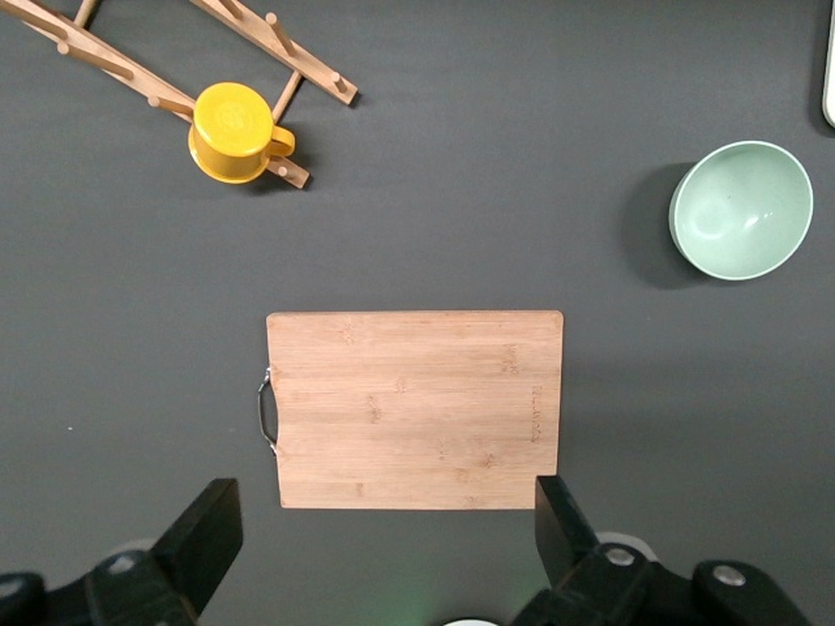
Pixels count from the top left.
What's the approach distance from the fingertips to the bamboo cutting board at (427, 410) (mm)? Tell me briefly.
Around 414mm to go.

The gripper must shift which way to line up with the bamboo cutting board at (427, 410), left or right? Tell me briefly.
Right, judging by the image.

